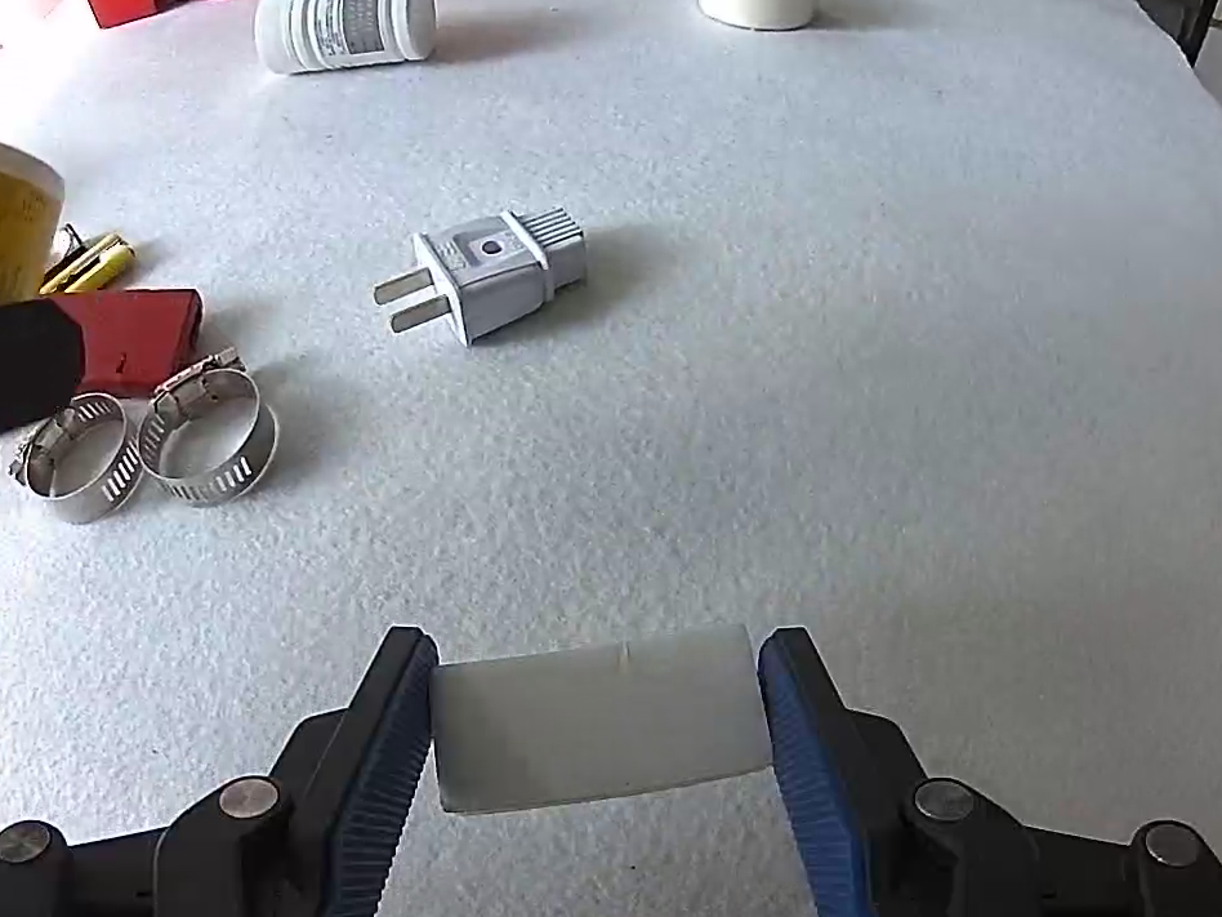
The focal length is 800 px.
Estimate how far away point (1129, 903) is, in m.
0.057
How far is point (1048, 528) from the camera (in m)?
0.168
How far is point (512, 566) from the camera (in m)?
0.169
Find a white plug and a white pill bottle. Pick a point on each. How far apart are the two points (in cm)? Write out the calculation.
White plug: pixel (500, 267), depth ~ 19.8 cm
White pill bottle: pixel (371, 17), depth ~ 27.1 cm
Offset across the image ~ 13.8 cm
Depth offset = 27.1 - 19.8 = 7.3 cm
Total distance = sqrt(offset across the image**2 + depth offset**2) = sqrt(13.8**2 + 7.3**2) = 15.6 cm
